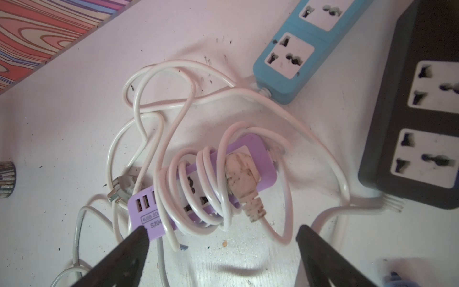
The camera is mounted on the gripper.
Suppose the plug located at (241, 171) is pushed on its right side, camera view. Does it slide toward the blue power strip located at (319, 22)?
A) yes
B) no
-> B) no
From the camera's view, which side of the gripper, right or left, is the same side the purple power strip located at (144, 215) is on?
A) right
B) left
-> B) left
Would shifting the blue power strip located at (319, 22) a little to the left in the picture bring it closer to the purple power strip located at (144, 215) there?
A) yes
B) no
-> A) yes
Reading the image from its top edge downward, does the purple power strip located at (144, 215) come after the blue power strip located at (319, 22)?
A) no
B) yes
-> B) yes
